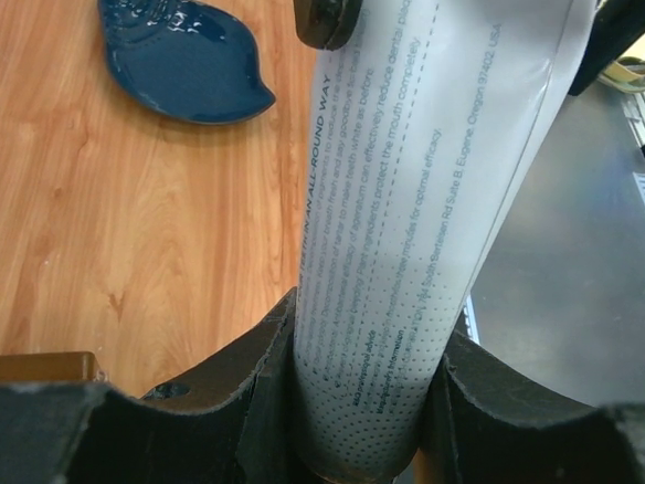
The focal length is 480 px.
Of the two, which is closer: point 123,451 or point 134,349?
point 123,451

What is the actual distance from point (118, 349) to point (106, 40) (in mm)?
294

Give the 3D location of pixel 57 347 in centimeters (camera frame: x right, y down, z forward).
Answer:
(-19.5, 7.8, 36.7)

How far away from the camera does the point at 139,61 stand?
477mm

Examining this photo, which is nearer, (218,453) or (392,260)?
(218,453)

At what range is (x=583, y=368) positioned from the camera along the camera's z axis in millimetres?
495

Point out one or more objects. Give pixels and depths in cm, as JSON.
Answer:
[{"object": "table", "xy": [104, 228], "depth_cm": 41.6}]

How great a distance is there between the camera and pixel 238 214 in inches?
18.11

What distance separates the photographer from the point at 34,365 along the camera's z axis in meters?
0.28

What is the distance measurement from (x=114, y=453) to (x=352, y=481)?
7.5cm

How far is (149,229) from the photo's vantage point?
16.86 inches

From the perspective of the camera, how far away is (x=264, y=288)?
0.43 m

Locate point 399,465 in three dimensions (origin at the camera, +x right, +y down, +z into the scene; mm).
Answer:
(17, 48, 101)

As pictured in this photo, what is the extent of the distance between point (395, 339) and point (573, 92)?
2.570 ft

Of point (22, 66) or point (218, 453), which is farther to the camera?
point (22, 66)

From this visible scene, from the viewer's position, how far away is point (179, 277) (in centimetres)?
41.7

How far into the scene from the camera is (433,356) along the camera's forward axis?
3.36 inches

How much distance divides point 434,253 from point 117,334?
1.183 feet
